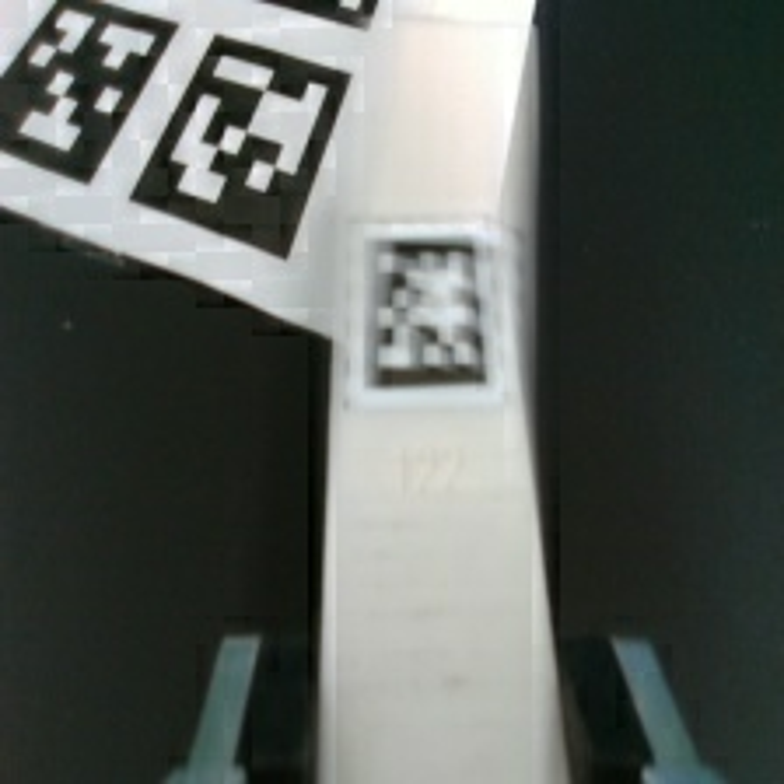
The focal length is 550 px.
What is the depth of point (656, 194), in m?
0.148
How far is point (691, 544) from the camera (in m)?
0.110
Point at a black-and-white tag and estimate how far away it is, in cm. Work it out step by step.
Position in the image: (239, 155)
Endpoints: (176, 112), (316, 167)
Size in pixels = sqrt((316 - 176)^2 + (167 - 112)^2) = 150 px
True size ≈ 4.6 cm
Depth = focal length * true size / size in pixels = 550 * 4.6 / 150 = 16.9 cm
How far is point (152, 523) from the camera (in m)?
0.115
